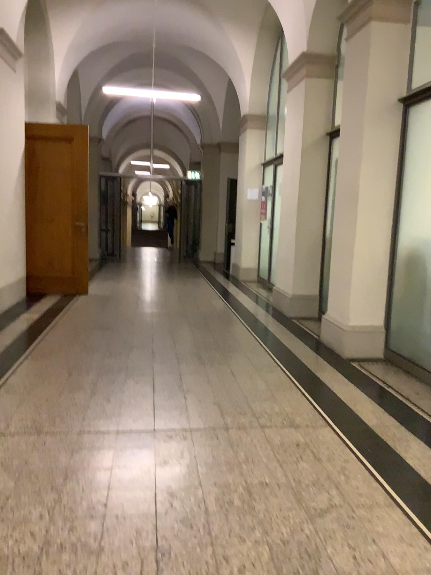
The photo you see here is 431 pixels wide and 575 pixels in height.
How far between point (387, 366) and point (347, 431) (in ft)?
4.70

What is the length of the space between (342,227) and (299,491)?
115 inches

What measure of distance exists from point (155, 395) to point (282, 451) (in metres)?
1.01

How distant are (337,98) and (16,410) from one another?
374 cm

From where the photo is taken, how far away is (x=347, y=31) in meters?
4.49

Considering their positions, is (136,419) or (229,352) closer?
(136,419)

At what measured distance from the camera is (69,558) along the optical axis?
1.73 meters

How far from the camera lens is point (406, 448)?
105 inches

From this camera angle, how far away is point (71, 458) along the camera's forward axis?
95.1 inches

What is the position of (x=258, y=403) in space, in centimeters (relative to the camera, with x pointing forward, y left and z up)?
(325, -27, -74)

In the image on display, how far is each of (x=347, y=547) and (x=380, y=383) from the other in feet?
6.63

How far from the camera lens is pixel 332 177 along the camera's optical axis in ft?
15.8

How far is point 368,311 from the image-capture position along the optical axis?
176 inches

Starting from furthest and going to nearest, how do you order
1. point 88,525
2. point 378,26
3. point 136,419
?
point 378,26
point 136,419
point 88,525

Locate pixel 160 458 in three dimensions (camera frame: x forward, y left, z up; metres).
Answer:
(2.46, 0.27, -0.82)

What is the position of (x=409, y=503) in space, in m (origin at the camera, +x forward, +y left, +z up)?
(2.16, -0.82, -0.91)

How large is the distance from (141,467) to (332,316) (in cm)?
284

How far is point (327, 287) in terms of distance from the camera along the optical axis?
4912 millimetres

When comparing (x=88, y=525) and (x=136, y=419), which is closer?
(x=88, y=525)

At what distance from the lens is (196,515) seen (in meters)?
2.01

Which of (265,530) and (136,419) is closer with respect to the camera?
(265,530)

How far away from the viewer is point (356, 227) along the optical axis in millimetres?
4423

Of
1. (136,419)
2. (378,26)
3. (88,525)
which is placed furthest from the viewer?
(378,26)
